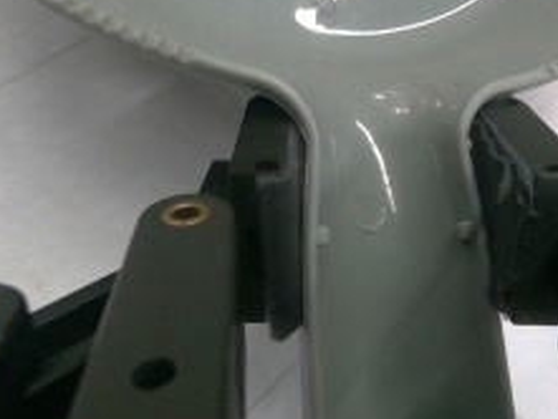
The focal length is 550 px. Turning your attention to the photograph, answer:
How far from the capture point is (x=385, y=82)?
9.9 cm

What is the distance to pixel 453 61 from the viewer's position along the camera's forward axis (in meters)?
0.105

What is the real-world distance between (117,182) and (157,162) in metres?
0.010

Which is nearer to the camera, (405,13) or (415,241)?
(415,241)

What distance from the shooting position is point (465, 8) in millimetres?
114

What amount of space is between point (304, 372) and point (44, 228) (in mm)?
72

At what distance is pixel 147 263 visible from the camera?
0.227 ft

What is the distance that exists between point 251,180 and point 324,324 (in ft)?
0.082

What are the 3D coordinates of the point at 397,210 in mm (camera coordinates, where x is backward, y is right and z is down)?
(-89, 20, 0)

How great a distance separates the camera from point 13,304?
64 millimetres

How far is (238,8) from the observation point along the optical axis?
10.8cm

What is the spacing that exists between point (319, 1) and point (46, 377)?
8.4 cm

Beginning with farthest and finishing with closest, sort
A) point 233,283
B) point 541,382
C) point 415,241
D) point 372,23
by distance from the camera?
point 541,382 > point 372,23 > point 415,241 > point 233,283

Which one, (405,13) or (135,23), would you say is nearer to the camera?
(135,23)

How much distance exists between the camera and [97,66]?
13.9 centimetres

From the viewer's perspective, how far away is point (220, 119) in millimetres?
142

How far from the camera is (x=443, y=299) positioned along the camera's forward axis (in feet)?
0.275

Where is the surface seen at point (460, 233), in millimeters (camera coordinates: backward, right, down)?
(-86, 30, 4)

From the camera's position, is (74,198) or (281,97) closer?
(281,97)

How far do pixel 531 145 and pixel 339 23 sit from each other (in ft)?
0.164

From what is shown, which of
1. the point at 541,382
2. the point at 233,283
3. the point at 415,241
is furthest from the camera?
the point at 541,382

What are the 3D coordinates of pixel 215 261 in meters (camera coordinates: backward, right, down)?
(-0.069, -0.007, 0.006)
